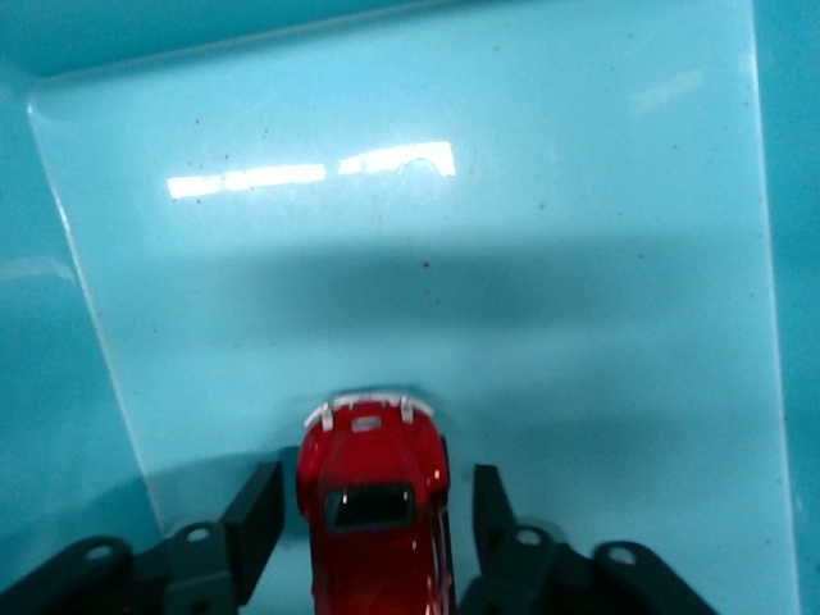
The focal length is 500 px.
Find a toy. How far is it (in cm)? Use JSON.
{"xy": [376, 506], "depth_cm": 12.7}
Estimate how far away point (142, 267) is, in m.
0.154
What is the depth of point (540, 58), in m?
0.148
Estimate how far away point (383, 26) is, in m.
0.143
